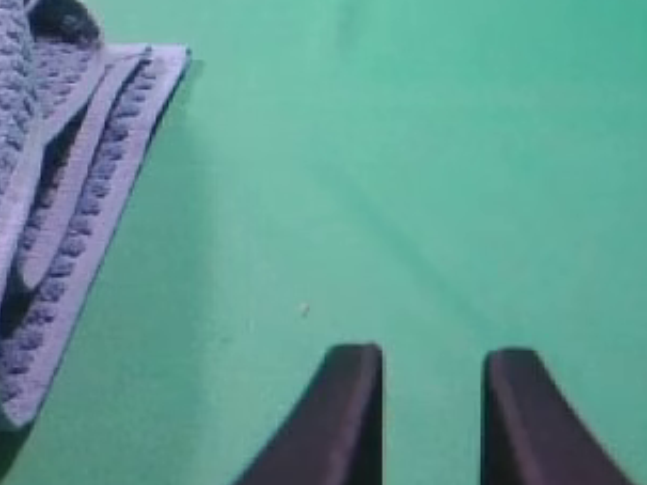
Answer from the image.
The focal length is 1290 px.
Let me know the depth of point <92, 73>.
Answer: Somewhere near 16.9 inches.
Let me know the depth of point <300, 84>.
Answer: Somewhere near 17.4 inches.
Let me know the depth of point <411, 195>.
Answer: Somewhere near 15.6 inches.
Let me know the depth of point <37, 411>.
Answer: Somewhere near 12.5 inches.
Let me know the depth of point <20, 274>.
Answer: Somewhere near 13.5 inches.
